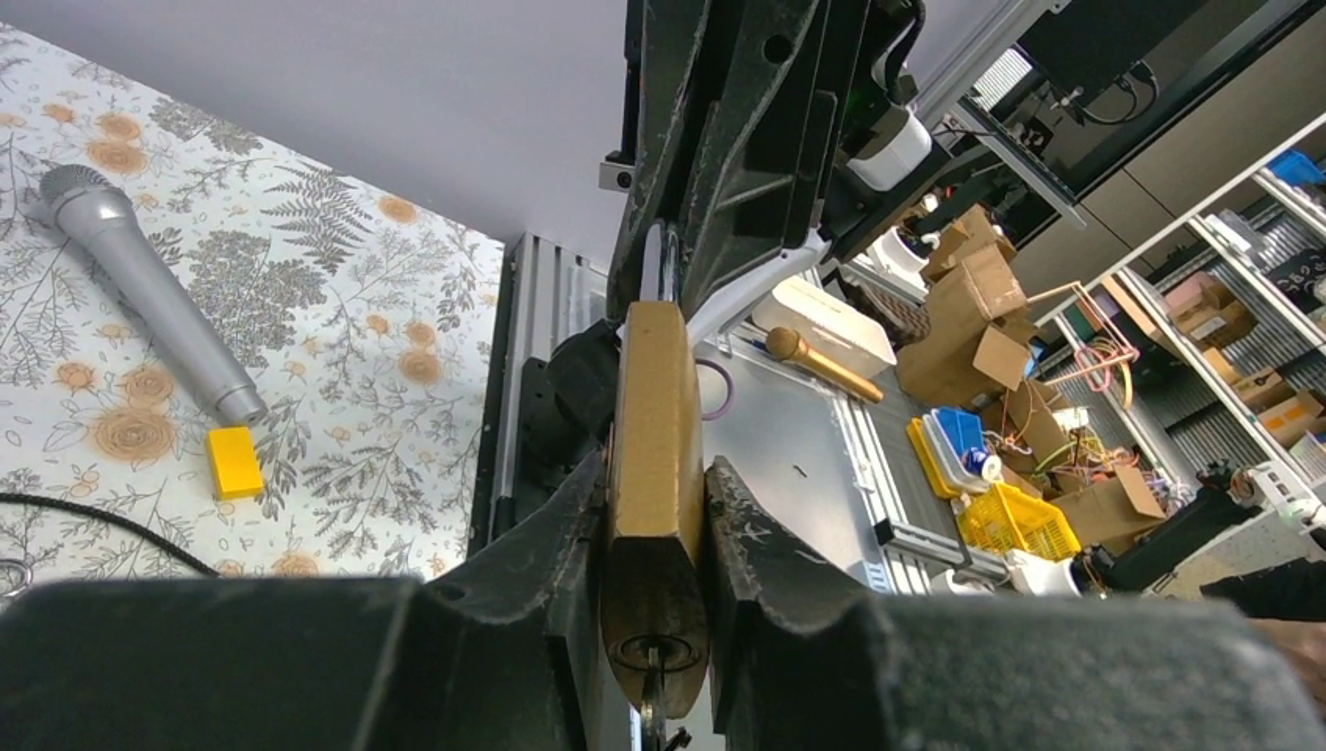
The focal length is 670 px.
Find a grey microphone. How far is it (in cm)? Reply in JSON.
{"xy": [89, 204], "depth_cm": 48.0}
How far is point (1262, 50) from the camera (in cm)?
400.8
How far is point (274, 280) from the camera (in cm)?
58.1
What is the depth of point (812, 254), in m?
0.56
